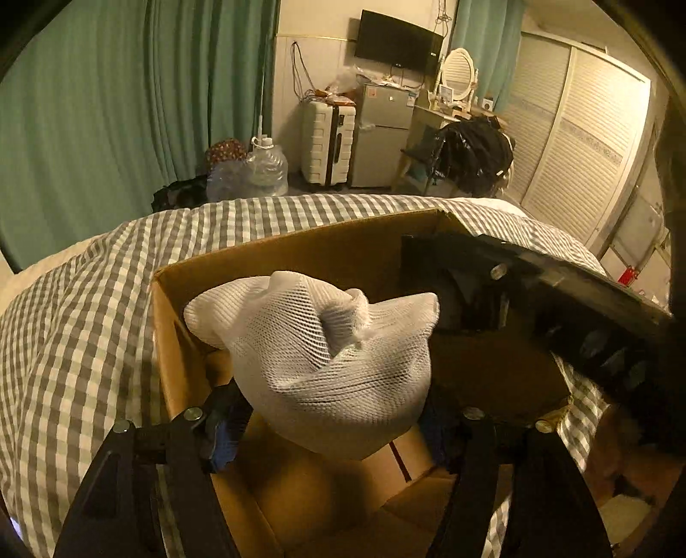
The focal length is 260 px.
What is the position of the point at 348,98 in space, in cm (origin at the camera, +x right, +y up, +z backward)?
(9.9, 125.0, -137.0)

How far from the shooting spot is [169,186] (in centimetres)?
161.7

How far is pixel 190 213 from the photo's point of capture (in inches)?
11.85

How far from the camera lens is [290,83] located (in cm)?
142.0

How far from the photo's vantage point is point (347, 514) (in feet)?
0.421

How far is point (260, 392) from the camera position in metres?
0.085

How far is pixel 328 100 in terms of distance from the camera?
132.6 cm

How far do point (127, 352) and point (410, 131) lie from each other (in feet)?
6.768

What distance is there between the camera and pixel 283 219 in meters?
0.312

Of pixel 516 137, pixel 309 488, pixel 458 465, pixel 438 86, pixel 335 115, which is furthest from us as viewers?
pixel 516 137

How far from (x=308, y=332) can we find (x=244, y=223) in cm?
24.7

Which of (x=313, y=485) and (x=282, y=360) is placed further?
(x=313, y=485)

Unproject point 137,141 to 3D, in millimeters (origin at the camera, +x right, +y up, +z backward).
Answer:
(-1236, 954, -1112)

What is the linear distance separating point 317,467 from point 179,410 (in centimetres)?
10.7

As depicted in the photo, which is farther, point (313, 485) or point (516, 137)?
point (516, 137)

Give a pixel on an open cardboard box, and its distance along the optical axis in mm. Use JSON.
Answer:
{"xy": [300, 253], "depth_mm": 160}

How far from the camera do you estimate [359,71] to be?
1405 millimetres

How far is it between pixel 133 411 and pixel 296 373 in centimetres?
15.1
